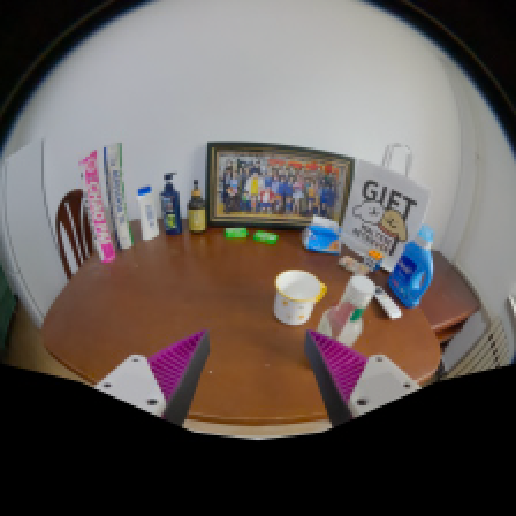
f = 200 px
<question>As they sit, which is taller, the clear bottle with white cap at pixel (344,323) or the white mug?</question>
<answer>The clear bottle with white cap</answer>
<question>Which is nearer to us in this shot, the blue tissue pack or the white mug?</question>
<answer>The white mug</answer>
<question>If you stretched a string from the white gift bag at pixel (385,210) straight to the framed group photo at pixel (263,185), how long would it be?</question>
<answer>46.7 cm</answer>
